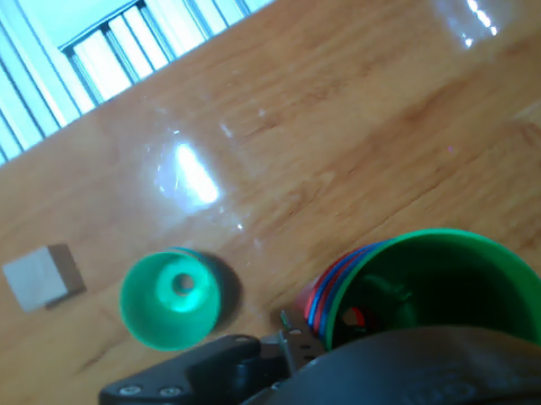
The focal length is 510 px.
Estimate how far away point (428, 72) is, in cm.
52.2
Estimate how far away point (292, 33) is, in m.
0.529
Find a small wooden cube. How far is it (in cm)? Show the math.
Position in the image: (44, 280)
Edge pixels: (13, 291), (74, 262)
Apparent size = √((74 − 13)² + (291 − 262)²) = 68 px
Actual size ≈ 6.3 cm
Distance = focal length × actual size ÷ apparent size = 510 × 6.3 ÷ 68 = 47.2 cm
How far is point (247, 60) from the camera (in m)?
0.531
